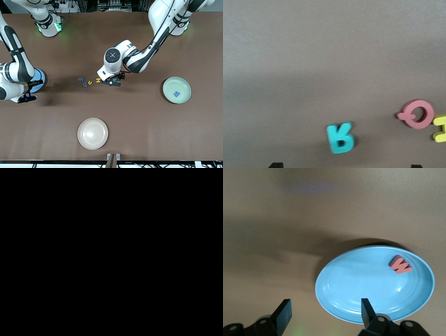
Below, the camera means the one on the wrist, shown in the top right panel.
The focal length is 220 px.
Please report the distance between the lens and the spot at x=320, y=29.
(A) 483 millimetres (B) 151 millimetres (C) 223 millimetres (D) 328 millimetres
(C) 223 millimetres
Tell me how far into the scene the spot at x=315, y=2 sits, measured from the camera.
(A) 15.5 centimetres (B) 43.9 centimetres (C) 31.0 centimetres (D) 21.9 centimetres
(D) 21.9 centimetres
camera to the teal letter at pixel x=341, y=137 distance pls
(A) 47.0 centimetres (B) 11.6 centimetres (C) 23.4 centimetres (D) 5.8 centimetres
(C) 23.4 centimetres
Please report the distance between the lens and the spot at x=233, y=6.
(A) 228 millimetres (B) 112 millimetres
(A) 228 millimetres
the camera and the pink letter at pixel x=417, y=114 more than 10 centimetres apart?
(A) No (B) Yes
(B) Yes
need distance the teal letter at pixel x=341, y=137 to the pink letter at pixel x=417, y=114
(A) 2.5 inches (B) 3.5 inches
(B) 3.5 inches
